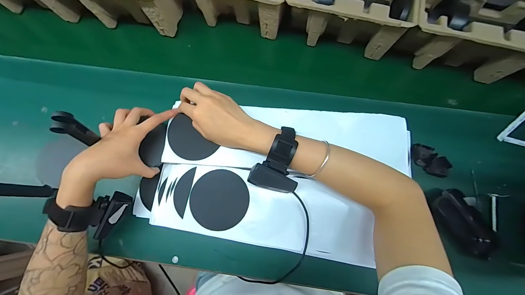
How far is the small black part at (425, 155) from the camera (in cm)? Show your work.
Edge pixels: (411, 154), (437, 154)
True size ~ 4.8 cm
Apparent size = 437 - 411 = 26 px
Focal length ~ 220 px
Depth = focal length * true size / apparent size = 220 * 4.8 / 26 = 40.6 cm
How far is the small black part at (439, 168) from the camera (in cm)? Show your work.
Edge pixels: (427, 173), (446, 157)
True size ~ 4.5 cm
Apparent size = sqrt((446 - 427)**2 + (173 - 157)**2) = 25 px
Depth = focal length * true size / apparent size = 220 * 4.5 / 25 = 39.6 cm
